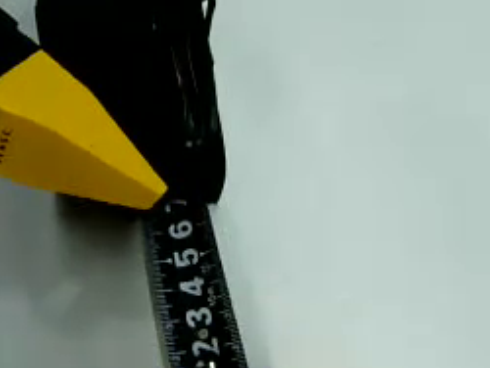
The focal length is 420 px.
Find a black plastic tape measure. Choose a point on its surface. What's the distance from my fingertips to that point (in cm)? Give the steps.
Where the fingertips would meet: at (232, 365), depth ~ 12.5 cm
Black plastic tape measure: at (196, 318), depth ~ 11.5 cm
Ahead = object depth - fingertip depth = 11.5 - 12.5 = -1.0 cm
Right of the fingertips ~ -1.1 cm
Down from the fingertips ~ -2.1 cm
Straight-line distance = sqrt(ahead**2 + right**2 + down**2) = sqrt((-1.0)**2 + (-1.1)**2 + (-2.1)**2) = 2.6 cm
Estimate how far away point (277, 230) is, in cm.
14.6
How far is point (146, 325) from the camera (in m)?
0.136
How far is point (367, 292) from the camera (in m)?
0.135
